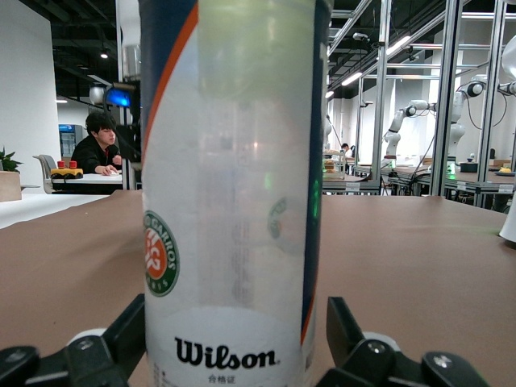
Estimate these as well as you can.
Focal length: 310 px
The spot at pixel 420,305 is 0.0 cm above the table.
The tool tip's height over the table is 7.0 cm.
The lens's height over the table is 15.5 cm.
